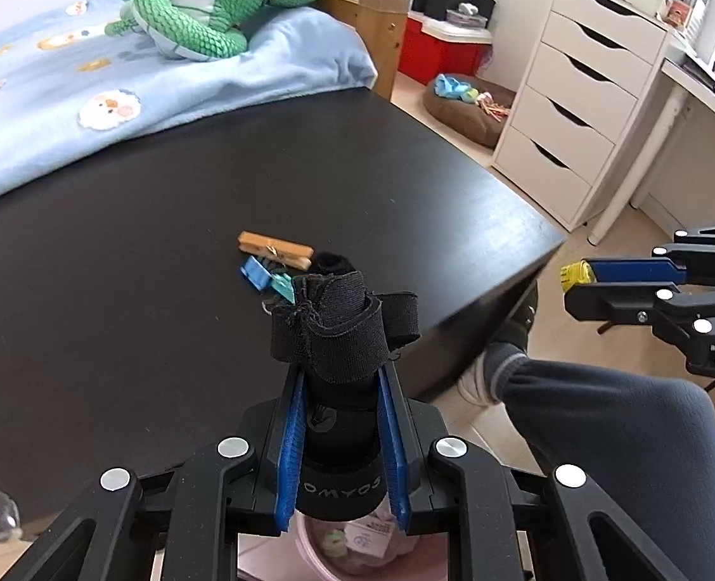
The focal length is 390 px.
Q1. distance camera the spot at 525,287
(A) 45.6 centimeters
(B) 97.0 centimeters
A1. A

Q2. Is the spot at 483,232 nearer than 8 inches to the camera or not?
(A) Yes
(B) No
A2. B

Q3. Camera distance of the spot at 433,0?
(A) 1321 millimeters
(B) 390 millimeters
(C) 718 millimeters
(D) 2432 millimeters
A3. A

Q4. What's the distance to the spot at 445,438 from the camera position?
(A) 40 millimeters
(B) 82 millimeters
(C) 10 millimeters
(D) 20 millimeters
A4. B

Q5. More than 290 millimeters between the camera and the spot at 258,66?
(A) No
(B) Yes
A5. B

